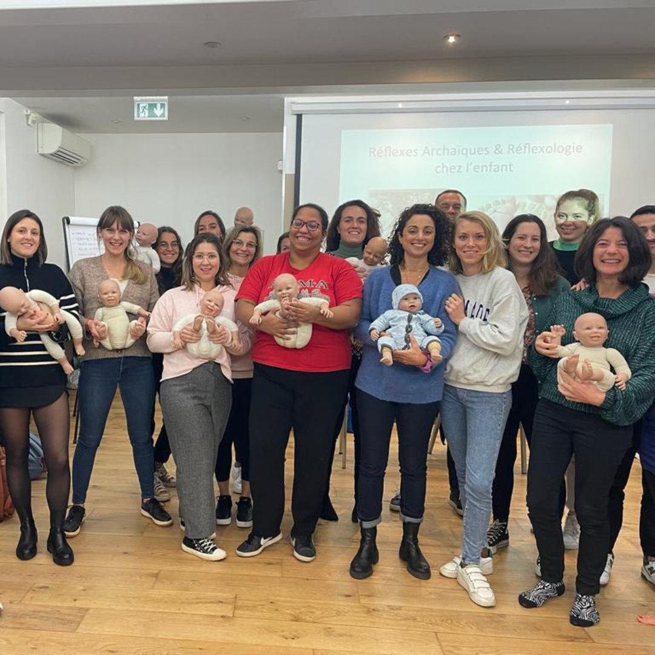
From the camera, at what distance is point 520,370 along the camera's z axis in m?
2.38

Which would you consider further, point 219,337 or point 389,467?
point 389,467

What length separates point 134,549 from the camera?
97.7 inches

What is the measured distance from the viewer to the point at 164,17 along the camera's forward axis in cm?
238

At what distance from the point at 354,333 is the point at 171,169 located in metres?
5.39

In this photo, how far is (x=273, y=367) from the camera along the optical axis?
2.30 metres

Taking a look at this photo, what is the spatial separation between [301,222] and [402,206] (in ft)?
9.05

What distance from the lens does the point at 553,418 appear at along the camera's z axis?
2014 millimetres

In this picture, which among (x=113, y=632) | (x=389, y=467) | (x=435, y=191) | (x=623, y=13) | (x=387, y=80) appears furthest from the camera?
(x=435, y=191)

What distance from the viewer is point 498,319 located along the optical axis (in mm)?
2088

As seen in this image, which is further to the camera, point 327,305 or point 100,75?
point 100,75

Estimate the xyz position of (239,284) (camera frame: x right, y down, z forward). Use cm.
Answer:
(-45, -22, 263)

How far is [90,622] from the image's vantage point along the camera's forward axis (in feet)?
6.36

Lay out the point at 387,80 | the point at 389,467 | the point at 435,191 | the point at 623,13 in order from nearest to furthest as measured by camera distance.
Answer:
the point at 623,13 < the point at 387,80 < the point at 389,467 < the point at 435,191

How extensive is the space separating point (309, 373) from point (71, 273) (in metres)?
1.30

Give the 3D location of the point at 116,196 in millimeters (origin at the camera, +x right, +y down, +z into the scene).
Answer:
(-2863, -1776, 6883)

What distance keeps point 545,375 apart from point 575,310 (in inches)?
11.2

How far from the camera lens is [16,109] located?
5754mm

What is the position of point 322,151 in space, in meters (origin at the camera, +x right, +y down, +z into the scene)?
(-0.05, -1.68, 4.83)

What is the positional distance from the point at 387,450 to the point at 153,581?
117cm

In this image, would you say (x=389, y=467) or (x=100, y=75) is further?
(x=389, y=467)

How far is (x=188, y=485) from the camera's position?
2.39 metres

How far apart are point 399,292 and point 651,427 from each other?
116cm
